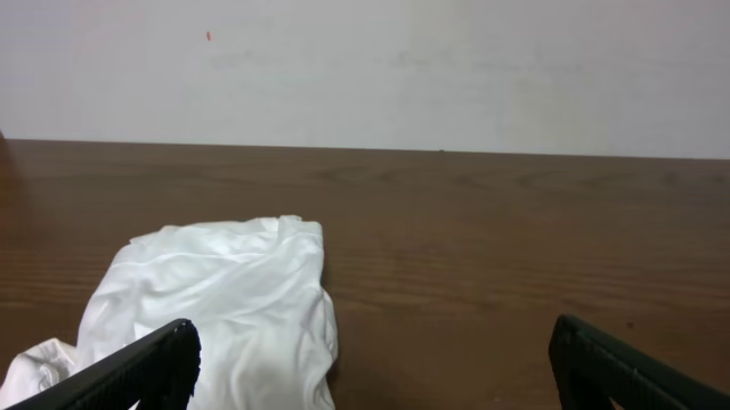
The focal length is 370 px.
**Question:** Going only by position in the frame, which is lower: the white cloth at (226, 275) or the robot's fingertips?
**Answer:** The robot's fingertips.

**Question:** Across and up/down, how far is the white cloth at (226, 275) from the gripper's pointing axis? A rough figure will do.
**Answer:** Left by 11 cm and down by 10 cm.

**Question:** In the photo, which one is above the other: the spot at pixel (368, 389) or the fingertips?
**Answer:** The fingertips.

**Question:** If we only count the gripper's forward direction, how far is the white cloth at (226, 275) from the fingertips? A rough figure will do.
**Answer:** 16 cm.

